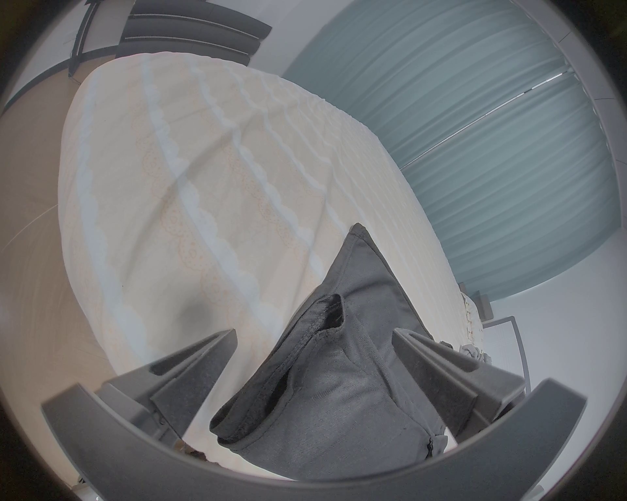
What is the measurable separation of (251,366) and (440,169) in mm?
1695

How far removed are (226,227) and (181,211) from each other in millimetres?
36

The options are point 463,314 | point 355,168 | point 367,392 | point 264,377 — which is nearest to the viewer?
point 264,377

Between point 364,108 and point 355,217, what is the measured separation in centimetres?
157.4

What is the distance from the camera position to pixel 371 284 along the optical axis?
0.216m

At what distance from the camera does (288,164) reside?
0.206 meters

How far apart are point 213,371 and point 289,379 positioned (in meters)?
0.061

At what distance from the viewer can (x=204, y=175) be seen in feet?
0.403

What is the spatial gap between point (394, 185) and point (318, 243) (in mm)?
626

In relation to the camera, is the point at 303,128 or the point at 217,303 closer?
the point at 217,303

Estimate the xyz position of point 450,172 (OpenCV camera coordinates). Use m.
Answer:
(1.147, -0.653, 1.095)

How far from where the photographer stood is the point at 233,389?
0.278ft

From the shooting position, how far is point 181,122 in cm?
11.8

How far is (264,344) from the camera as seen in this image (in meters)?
0.110

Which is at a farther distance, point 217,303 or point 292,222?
point 292,222

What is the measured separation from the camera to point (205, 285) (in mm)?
100

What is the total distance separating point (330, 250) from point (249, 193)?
0.108 metres

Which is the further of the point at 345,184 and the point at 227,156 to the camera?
the point at 345,184

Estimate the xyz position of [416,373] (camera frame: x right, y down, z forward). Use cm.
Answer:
(5.0, 5.9, 6.2)

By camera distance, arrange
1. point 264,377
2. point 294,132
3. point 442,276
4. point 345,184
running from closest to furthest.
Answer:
point 264,377 < point 294,132 < point 345,184 < point 442,276

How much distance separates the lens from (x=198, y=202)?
0.374 ft

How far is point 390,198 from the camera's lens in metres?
0.499

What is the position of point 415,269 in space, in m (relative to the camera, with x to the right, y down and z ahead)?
(0.273, 0.050, 0.408)
